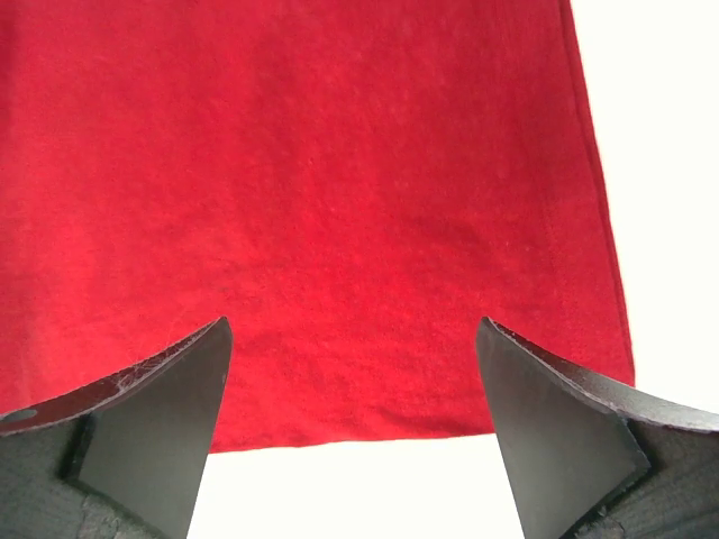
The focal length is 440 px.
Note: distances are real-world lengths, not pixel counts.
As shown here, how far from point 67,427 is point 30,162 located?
29.8cm

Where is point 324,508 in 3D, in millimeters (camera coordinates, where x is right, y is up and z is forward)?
(-23, -167, 306)

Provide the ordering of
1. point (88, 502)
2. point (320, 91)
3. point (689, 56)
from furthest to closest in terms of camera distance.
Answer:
point (320, 91)
point (689, 56)
point (88, 502)

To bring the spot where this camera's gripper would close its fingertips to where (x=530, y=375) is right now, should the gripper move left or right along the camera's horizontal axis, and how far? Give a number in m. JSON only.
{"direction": "right", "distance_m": 0.043}

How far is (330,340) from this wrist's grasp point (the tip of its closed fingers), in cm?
11.8

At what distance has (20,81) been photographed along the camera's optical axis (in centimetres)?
27.3

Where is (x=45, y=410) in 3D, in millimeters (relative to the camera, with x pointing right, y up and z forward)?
(-56, -25, 78)

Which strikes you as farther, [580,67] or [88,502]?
[580,67]

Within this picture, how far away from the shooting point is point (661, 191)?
193 millimetres

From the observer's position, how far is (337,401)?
276 millimetres

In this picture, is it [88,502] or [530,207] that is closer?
[88,502]

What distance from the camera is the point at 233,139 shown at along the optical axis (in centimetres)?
24.4

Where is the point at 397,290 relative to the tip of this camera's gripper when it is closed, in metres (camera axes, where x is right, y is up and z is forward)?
(0.024, 0.010, 0.094)

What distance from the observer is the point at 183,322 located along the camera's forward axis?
0.293 metres

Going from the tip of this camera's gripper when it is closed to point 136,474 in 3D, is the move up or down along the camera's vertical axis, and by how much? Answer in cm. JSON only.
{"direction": "down", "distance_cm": 2.0}

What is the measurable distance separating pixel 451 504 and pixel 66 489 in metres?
0.259

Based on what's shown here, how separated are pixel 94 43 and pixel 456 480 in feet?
1.102

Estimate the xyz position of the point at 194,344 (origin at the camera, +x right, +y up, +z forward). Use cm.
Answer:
(-4.4, -2.0, 12.0)

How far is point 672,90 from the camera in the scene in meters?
0.181

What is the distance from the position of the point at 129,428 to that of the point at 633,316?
0.718 ft

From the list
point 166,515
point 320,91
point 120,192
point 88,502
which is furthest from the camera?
point 120,192

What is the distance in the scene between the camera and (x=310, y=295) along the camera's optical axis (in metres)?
0.259

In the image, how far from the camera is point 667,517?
6.2 centimetres

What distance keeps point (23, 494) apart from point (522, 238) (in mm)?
207

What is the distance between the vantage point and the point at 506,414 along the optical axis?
122mm

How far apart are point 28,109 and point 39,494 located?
0.304 m

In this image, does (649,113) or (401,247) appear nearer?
(649,113)
